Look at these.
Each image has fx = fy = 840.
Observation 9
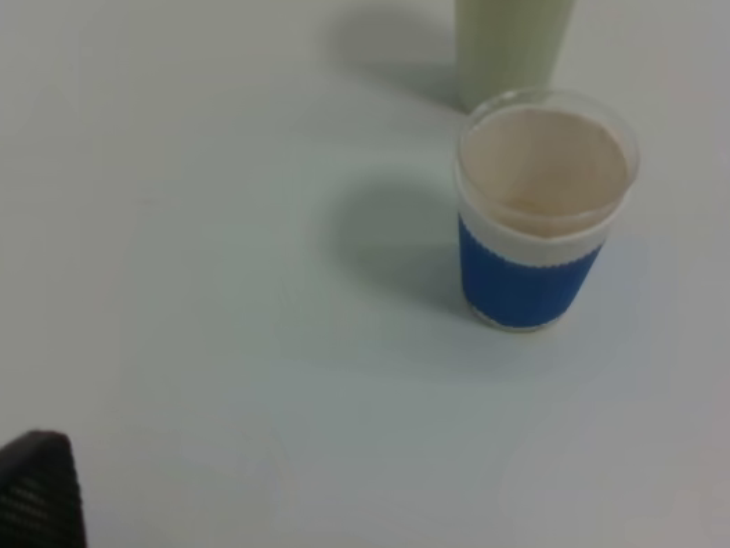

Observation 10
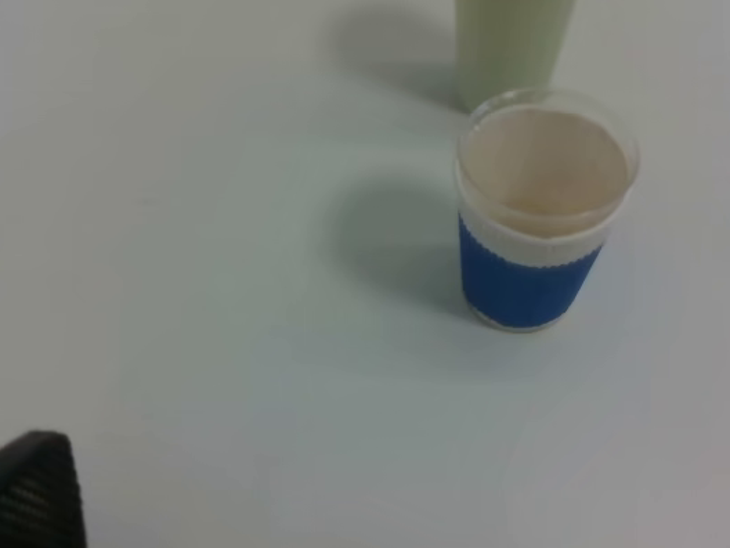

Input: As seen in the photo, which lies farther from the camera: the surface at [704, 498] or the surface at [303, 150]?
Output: surface at [303, 150]
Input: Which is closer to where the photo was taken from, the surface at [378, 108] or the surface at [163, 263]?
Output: surface at [163, 263]
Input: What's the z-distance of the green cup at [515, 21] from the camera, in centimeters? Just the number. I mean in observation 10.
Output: 42.7
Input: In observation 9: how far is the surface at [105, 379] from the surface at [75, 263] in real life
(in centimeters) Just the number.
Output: 7.6
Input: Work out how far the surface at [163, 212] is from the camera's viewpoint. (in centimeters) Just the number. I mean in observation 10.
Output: 46.2
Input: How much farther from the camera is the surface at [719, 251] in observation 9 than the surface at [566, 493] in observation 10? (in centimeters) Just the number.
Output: 7.8
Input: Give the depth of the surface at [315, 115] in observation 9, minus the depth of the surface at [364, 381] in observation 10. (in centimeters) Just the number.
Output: 11.0
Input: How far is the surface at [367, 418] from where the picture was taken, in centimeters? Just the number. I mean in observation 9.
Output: 38.4
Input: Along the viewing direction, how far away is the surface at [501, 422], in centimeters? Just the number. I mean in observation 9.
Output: 38.3
